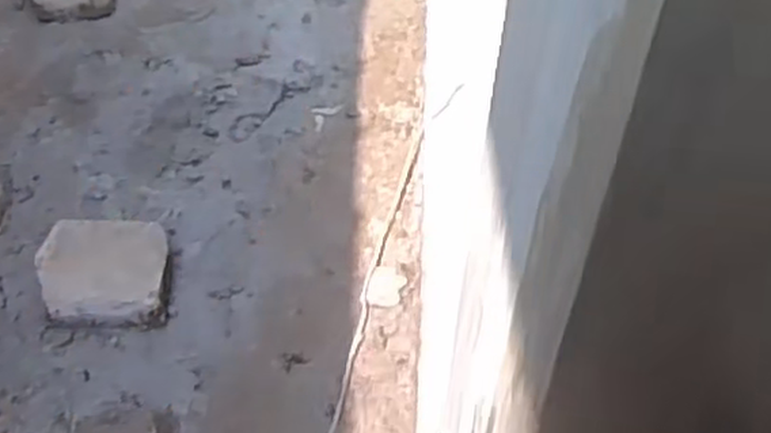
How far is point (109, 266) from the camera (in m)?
1.60
